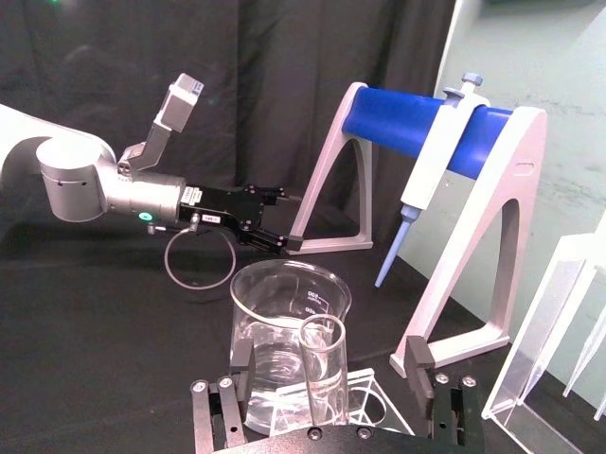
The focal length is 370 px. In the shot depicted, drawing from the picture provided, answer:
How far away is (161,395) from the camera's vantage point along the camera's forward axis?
1.098 feet

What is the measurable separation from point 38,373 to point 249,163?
67.9 cm

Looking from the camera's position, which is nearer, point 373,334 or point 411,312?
point 373,334

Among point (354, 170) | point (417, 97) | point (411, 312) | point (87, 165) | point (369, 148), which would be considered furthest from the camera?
point (354, 170)

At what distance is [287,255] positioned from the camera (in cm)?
62.2

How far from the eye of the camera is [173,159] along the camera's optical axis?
2.871ft

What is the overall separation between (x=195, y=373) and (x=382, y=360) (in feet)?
0.689

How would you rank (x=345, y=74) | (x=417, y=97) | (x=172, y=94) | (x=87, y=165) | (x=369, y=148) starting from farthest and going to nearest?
1. (x=345, y=74)
2. (x=369, y=148)
3. (x=417, y=97)
4. (x=87, y=165)
5. (x=172, y=94)

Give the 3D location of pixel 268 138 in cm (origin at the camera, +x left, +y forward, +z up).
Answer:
(8.4, 92.2, 22.1)

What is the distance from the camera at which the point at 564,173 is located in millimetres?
689

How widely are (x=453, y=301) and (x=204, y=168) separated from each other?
633 mm

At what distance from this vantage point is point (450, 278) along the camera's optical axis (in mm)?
357

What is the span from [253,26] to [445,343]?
28.72 inches

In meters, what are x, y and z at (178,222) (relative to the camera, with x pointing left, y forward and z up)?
(0.151, 0.453, 0.006)

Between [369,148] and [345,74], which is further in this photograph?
[345,74]

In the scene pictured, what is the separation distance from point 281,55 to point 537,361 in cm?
76.6

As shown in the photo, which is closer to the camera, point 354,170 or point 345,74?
point 345,74

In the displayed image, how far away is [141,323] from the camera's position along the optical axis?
41.9 centimetres

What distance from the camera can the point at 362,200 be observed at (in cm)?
65.4

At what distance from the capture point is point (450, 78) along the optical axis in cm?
92.6

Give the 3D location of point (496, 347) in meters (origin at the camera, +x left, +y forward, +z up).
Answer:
(-0.242, 0.461, -0.150)

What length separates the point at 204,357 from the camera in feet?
1.263

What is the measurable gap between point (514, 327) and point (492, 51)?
0.610m
